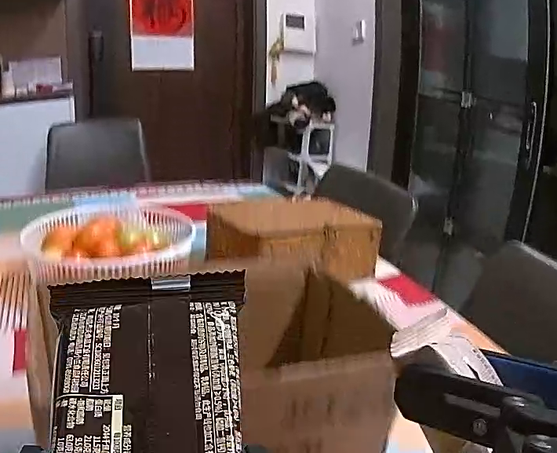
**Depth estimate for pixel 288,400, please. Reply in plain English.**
Looks like 0.25 metres.

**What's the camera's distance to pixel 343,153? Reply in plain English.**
That's 2.39 metres.

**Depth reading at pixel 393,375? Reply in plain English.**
Maybe 0.28 metres.

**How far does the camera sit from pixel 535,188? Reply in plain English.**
Approximately 1.47 metres.

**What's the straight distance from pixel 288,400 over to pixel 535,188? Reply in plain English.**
Approximately 1.52 metres.

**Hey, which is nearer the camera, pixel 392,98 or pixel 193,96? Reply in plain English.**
Pixel 392,98 is nearer.

